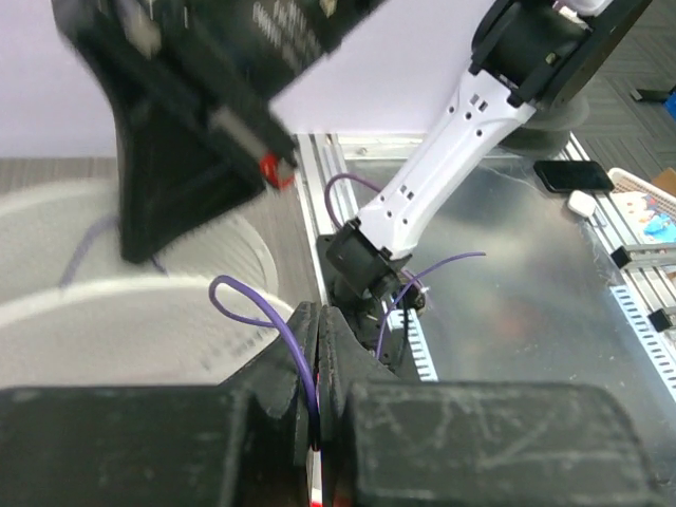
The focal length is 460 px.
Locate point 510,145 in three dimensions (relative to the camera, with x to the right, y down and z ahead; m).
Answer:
(0.323, -0.203, 0.864)

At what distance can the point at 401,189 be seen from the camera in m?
0.464

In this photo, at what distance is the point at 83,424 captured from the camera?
0.032 m

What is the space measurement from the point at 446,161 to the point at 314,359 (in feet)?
1.212

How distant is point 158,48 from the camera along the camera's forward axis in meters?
0.145

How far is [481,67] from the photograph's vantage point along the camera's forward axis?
15.69 inches

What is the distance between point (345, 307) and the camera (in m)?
0.593

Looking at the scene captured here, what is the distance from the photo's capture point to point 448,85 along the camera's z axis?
2.466 ft

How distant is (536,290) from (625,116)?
244.5cm

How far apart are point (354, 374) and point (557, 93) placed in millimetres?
371

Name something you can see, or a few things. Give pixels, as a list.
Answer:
- cable [284,327]

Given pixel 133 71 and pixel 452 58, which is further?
pixel 452 58

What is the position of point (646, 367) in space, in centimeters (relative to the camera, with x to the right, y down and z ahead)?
(44.4, 16.3, 66.4)

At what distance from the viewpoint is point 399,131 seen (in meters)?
0.820

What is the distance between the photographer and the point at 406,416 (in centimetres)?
3.3

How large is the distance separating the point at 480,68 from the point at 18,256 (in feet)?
1.216

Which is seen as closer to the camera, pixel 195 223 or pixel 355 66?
pixel 195 223

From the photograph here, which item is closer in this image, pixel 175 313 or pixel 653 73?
pixel 175 313
